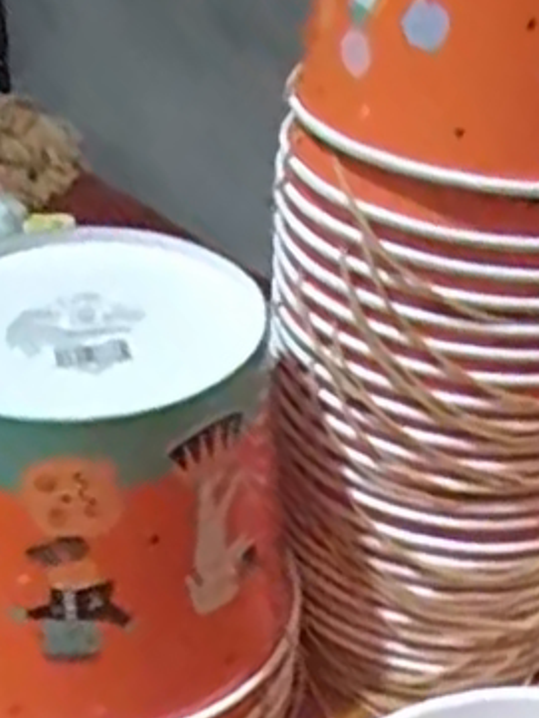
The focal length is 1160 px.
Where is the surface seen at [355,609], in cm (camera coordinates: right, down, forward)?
(3.7, 10.7, 49.8)

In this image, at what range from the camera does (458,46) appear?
367 mm

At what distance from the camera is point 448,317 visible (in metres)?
0.42

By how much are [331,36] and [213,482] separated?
0.16 metres

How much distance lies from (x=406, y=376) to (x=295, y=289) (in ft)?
0.19

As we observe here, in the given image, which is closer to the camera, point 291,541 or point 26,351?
point 26,351

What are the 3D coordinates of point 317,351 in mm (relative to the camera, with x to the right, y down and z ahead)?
(19, -3, 448)

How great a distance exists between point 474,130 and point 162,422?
0.14 metres

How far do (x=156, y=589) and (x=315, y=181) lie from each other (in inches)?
6.16

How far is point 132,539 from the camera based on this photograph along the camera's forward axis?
386 millimetres

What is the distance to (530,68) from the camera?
1.206 feet

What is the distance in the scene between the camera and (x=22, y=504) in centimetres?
37.4

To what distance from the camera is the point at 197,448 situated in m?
0.38

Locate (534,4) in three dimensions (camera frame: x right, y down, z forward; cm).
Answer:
(8.3, -11.1, 35.9)

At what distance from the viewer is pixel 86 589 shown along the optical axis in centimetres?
39.2

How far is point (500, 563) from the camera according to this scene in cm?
46.8

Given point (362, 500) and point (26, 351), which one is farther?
point (362, 500)

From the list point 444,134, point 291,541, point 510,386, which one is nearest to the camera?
point 444,134

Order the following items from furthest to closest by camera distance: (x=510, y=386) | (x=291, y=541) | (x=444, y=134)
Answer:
(x=291, y=541)
(x=510, y=386)
(x=444, y=134)

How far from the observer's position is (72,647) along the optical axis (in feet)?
1.32

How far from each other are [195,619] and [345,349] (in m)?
0.11

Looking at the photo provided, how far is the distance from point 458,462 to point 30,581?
166 mm

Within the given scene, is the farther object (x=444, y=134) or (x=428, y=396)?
(x=428, y=396)
